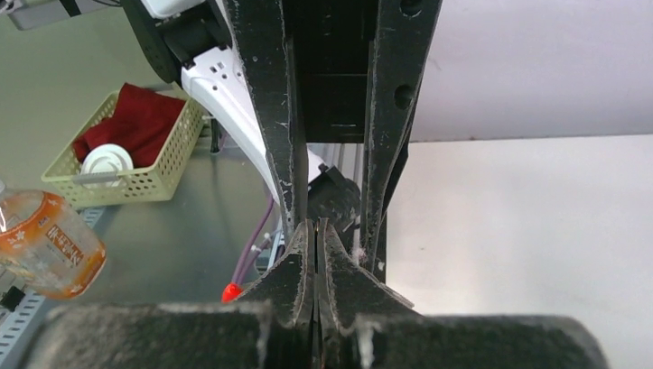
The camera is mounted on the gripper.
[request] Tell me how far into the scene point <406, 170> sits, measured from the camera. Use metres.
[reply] 0.655 meters
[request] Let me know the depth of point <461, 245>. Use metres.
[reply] 0.536 meters
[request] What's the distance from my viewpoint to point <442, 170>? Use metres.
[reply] 0.646 meters
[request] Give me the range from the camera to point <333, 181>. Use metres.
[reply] 0.448 meters
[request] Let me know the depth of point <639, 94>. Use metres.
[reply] 0.650 meters
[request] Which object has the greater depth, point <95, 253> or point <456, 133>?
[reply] point <456, 133>
